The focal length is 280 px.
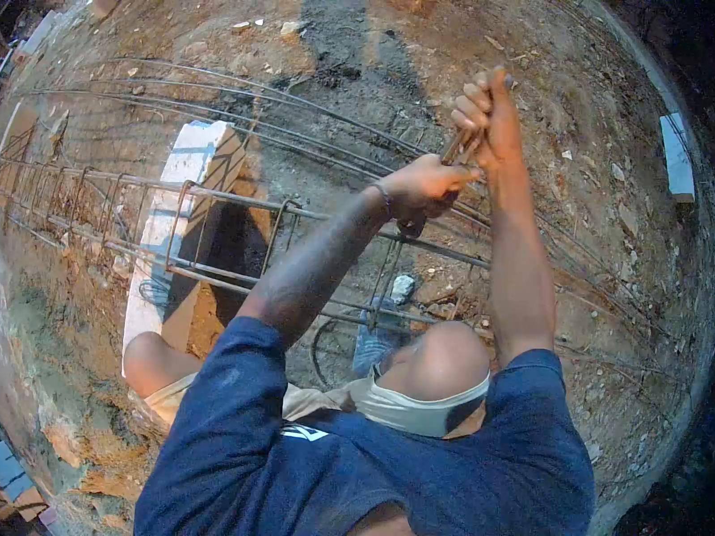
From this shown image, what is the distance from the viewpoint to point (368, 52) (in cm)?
65.4

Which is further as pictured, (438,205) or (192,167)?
(192,167)

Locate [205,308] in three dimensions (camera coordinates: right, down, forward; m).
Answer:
(-0.394, 0.108, 0.634)

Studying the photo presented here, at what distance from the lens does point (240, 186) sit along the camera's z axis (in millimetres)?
618

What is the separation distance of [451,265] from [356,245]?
1.395 feet

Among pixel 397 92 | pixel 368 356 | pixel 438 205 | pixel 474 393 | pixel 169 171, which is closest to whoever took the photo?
pixel 474 393

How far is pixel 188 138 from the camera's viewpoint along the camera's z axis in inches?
16.28

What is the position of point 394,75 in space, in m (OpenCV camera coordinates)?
(0.117, -0.562, 0.658)

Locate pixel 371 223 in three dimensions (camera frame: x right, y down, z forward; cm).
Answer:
(1.6, -4.9, 30.4)

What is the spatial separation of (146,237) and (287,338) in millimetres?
388

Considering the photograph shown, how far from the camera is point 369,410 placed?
33.3cm

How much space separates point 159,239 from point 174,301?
12.9cm

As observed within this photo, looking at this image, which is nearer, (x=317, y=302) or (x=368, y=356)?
(x=317, y=302)

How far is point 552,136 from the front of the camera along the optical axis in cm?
67.9

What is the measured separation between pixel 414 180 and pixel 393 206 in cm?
3.9

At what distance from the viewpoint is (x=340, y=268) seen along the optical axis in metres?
0.298

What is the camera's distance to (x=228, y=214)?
24.79 inches

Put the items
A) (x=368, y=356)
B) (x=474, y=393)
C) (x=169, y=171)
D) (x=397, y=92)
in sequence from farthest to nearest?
(x=397, y=92) > (x=368, y=356) > (x=169, y=171) > (x=474, y=393)

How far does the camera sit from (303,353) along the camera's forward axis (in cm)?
62.5

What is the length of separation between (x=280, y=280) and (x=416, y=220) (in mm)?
180

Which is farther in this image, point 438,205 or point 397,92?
point 397,92

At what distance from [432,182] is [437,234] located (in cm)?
41.4

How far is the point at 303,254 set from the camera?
275 millimetres
